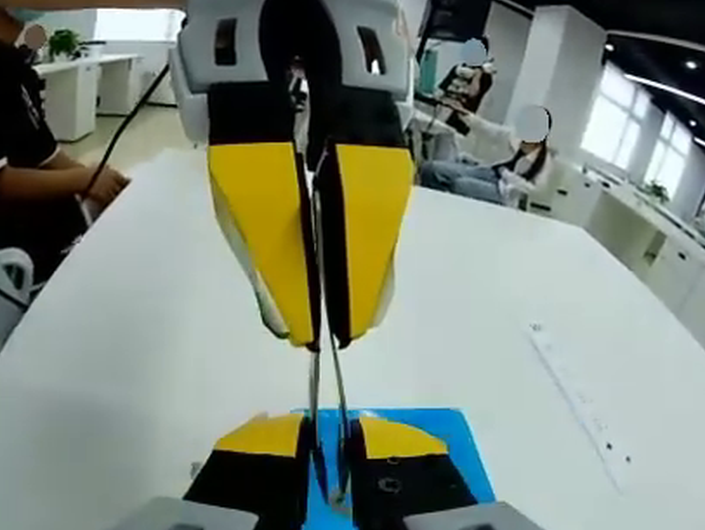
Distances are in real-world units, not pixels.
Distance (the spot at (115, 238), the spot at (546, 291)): 64.2 cm
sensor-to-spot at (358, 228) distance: 8.5 cm
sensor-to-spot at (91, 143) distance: 250.1 cm
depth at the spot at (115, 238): 38.0 cm
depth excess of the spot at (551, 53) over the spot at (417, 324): 280.9 cm
